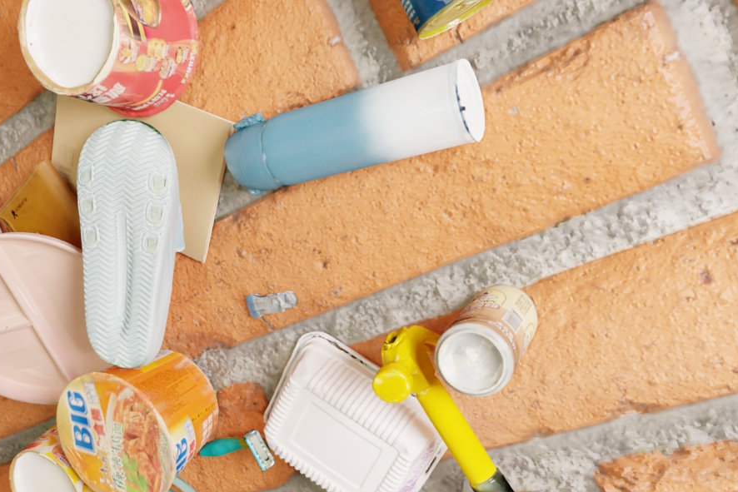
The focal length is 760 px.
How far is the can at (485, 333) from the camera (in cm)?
60.4
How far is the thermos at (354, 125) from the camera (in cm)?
63.8
